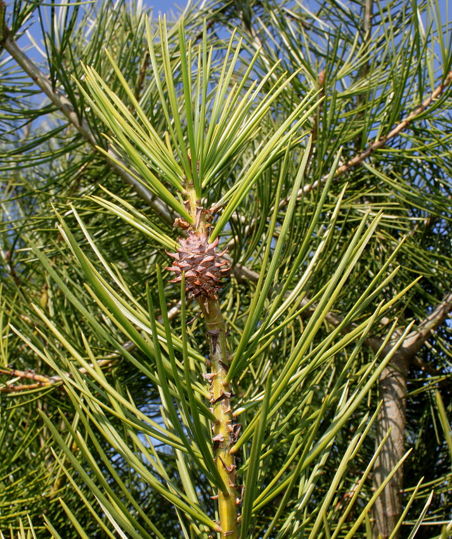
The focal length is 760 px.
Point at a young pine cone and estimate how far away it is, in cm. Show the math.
Location: (199, 265)
Opposite edges: (188, 233), (212, 297)
Span in the image = √((212 - 188)² + (297 - 233)²) = 68 px
True span ≈ 2.8 cm
Distance = focal length × true span / span in the image = 760 × 2.8 / 68 = 31.3 cm
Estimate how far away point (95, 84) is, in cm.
32.5
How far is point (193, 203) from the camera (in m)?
0.33
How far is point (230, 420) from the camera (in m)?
0.30
